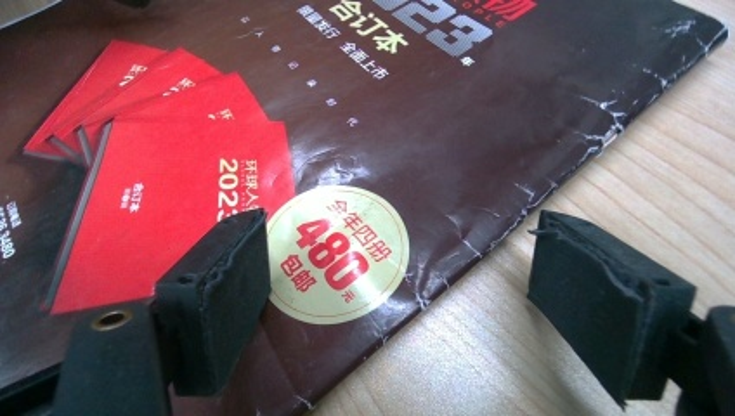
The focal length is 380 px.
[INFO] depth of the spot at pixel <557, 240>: 3.1 inches
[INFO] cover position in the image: <390, 130>
